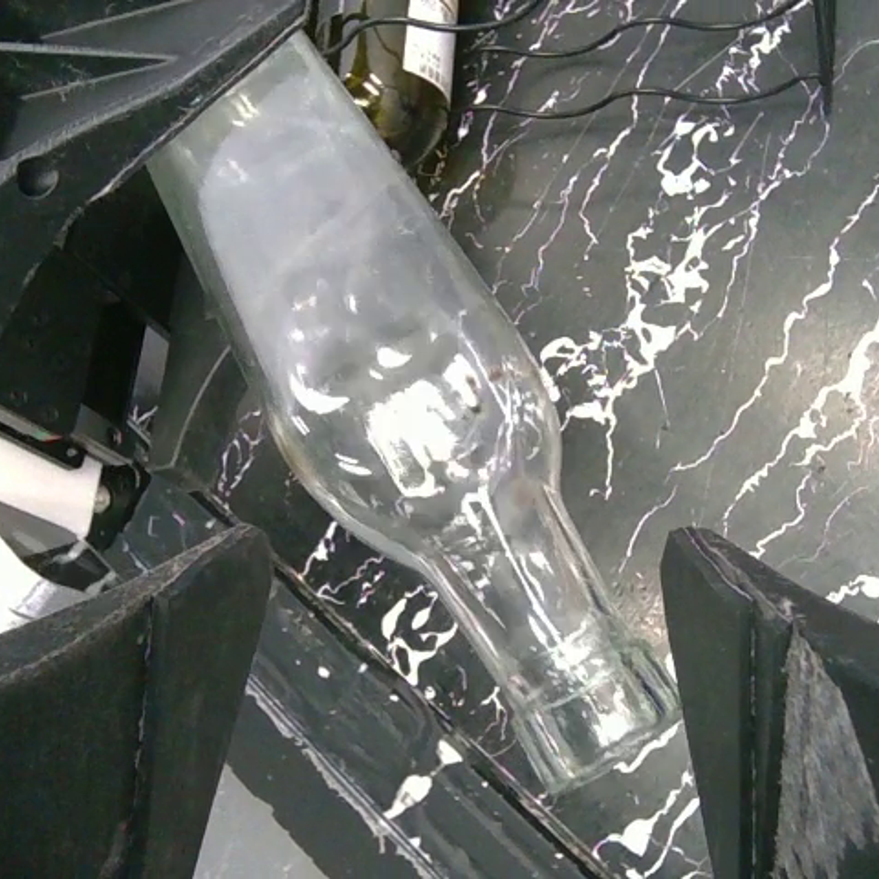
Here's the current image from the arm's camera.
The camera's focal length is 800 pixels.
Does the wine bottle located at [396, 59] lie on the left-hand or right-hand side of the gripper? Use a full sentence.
To line up with the wine bottle located at [396, 59], the gripper must shift left.

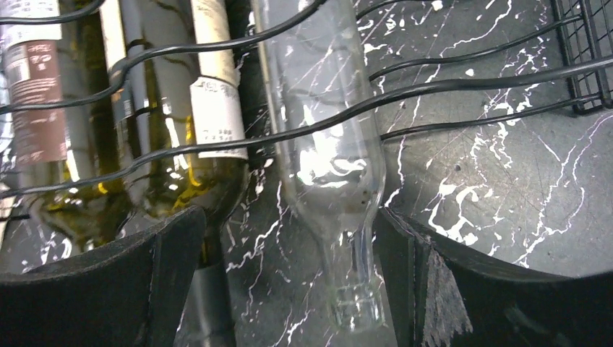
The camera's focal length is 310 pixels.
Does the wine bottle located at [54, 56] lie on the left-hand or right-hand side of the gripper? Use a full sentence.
To line up with the wine bottle located at [54, 56], the gripper must shift left.

